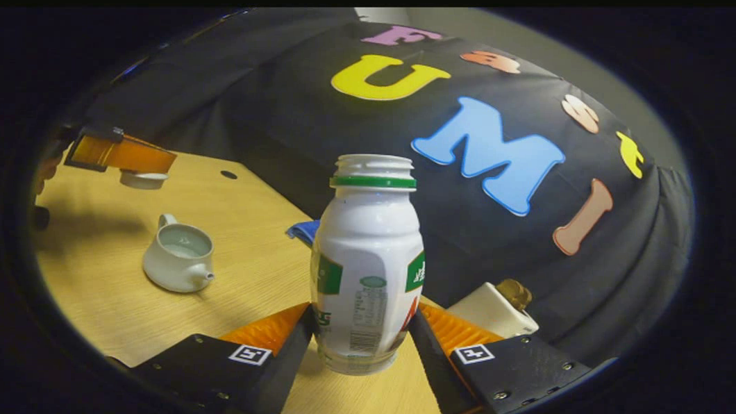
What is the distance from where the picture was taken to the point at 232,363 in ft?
0.17

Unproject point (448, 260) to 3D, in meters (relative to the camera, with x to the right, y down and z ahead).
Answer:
(0.206, 0.147, 0.542)

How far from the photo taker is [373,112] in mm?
607

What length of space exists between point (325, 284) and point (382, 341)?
1.95 inches

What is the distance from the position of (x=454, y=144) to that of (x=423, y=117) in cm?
12.0

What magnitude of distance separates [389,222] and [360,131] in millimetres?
583

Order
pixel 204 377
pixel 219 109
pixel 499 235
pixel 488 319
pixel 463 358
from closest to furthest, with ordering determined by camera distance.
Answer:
1. pixel 204 377
2. pixel 463 358
3. pixel 488 319
4. pixel 499 235
5. pixel 219 109

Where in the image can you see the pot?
[179, 256]

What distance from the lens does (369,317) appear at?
9.8 cm

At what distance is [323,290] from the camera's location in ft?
0.34

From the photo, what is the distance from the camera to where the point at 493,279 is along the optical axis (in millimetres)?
497

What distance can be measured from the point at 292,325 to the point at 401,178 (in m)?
0.10

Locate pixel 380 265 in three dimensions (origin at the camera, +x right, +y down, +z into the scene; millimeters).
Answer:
(6, 28, 94)

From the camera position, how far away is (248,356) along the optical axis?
0.193 ft

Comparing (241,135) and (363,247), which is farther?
(241,135)

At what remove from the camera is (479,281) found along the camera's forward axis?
0.51m

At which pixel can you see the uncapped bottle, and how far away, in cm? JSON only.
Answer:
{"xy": [366, 269], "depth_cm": 9.4}

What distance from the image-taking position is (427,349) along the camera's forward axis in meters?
0.09

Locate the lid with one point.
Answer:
(143, 178)

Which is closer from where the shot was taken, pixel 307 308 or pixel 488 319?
pixel 307 308
